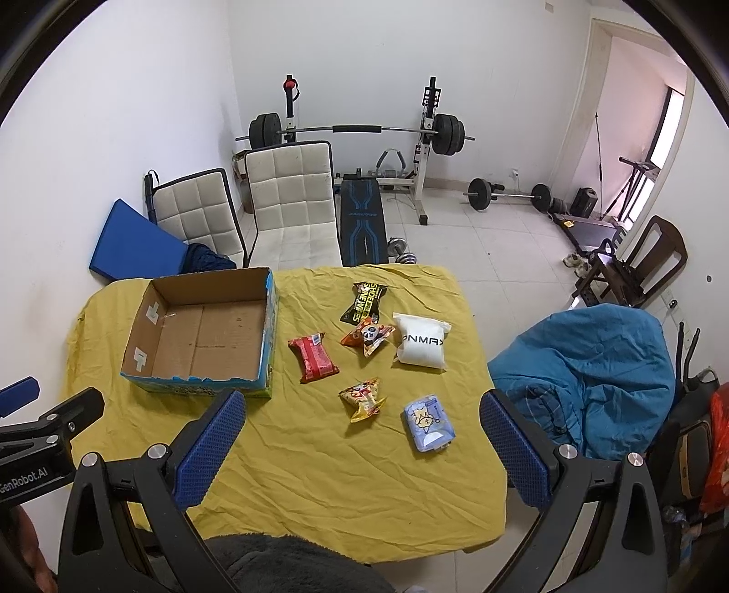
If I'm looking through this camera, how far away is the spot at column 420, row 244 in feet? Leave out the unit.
6.3
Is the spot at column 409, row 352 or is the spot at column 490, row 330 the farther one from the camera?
spot at column 490, row 330
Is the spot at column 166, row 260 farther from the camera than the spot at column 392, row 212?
No.
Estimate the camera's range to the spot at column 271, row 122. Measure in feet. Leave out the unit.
4.9
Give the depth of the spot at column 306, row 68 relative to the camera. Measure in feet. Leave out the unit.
4.7
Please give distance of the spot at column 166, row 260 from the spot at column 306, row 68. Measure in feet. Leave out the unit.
5.4
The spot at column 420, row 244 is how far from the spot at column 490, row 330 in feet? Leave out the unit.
2.5
